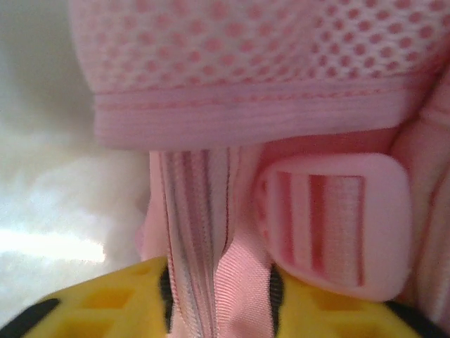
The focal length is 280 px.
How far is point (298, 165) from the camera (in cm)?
6.8
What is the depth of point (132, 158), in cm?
12.7
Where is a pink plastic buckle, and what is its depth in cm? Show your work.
Position in the image: (337, 219)
Edges: (266, 226), (410, 226)
Size in the image = 410 - 266 = 144 px
True size: about 3.3 cm
Distance from the camera = focal length * true size / size in the image = 280 * 3.3 / 144 = 6.4 cm
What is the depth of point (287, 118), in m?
0.063
